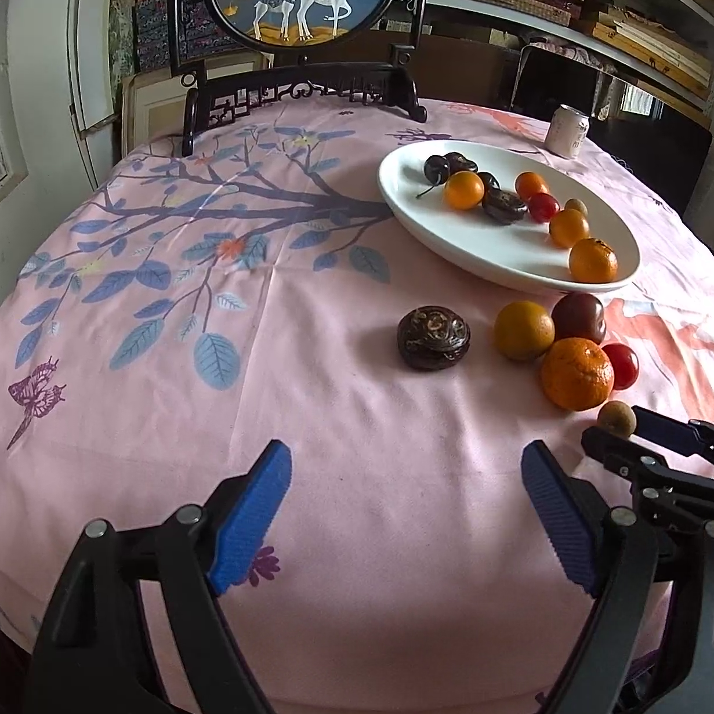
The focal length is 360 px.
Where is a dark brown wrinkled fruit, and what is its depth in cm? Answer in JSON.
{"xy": [432, 332], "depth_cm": 19.4}
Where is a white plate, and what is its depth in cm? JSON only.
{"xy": [515, 256], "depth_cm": 27.3}
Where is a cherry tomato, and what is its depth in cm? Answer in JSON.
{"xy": [625, 363], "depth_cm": 19.5}
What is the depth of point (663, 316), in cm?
26.8
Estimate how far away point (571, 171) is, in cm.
43.9
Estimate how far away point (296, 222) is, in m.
0.276
